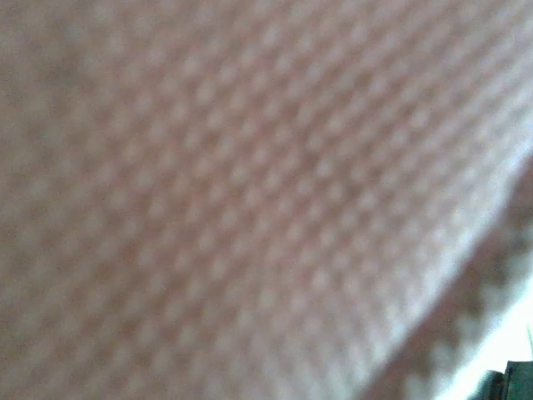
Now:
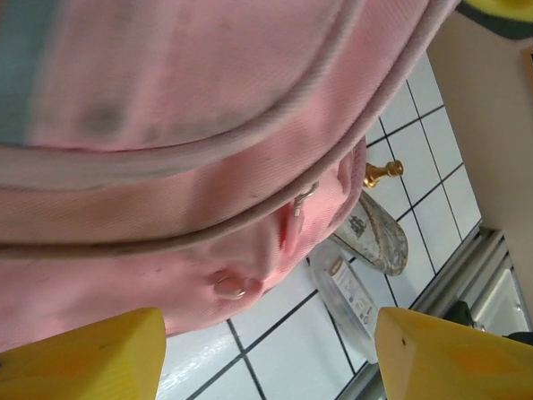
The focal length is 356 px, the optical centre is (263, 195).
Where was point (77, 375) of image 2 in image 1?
on the gripper
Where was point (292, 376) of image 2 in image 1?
out of view
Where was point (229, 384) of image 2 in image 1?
out of view
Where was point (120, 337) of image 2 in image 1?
on the gripper
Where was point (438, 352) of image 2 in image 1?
on the gripper
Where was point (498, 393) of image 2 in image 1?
on the gripper
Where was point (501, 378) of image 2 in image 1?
on the gripper
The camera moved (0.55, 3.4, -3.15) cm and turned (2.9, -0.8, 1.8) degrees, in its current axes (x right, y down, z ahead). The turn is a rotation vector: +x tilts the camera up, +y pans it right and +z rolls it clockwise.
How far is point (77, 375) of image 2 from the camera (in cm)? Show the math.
In image 1: it moves with the camera, so can't triangulate
Depth by eye ≈ 6.0 cm
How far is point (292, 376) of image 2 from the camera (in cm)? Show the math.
In image 1: out of view, so can't triangulate
Depth by eye ≈ 30.8 cm
